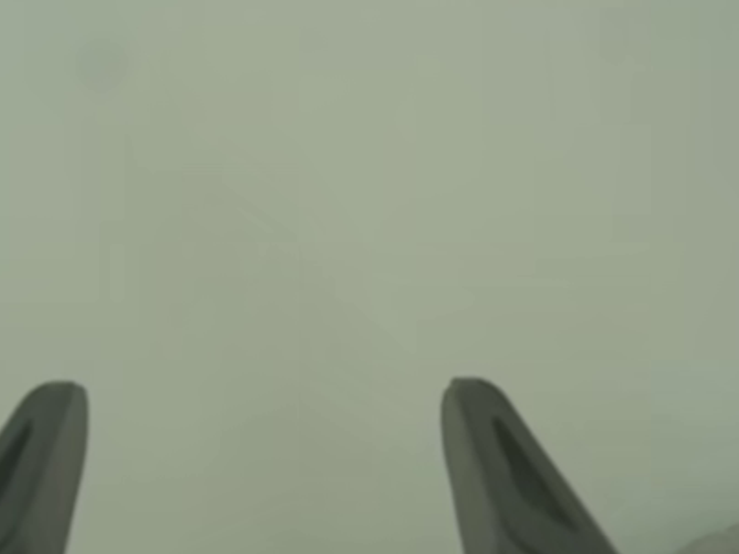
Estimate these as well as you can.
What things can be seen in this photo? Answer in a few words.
two gripper fingers, a pale surface
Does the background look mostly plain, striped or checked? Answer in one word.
Plain
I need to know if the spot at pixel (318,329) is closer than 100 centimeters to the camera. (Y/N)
Y
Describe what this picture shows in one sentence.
Two dark grey gripper fingers are spread apart in front of a nearly empty, pale greenish-grey surface.
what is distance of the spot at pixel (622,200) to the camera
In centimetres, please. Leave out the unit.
45.9
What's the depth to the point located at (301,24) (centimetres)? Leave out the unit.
44.5
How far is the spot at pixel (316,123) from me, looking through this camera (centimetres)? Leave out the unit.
45.7
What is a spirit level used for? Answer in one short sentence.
It is used to check whether a surface is level or upright.
